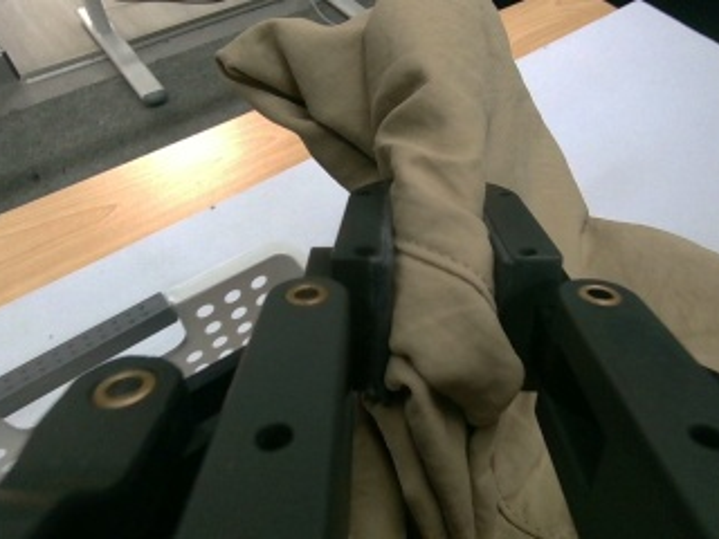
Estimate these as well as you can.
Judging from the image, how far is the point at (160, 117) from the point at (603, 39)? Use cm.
121.6 cm
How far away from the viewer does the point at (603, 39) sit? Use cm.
53.7 cm
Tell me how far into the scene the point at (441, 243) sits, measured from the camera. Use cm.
9.2 cm
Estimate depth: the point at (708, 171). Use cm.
42.1 cm
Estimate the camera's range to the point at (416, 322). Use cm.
8.7 cm
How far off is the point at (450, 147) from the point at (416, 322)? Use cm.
4.1 cm
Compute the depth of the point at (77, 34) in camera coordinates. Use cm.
156.2 cm
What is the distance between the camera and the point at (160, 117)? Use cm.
140.6 cm
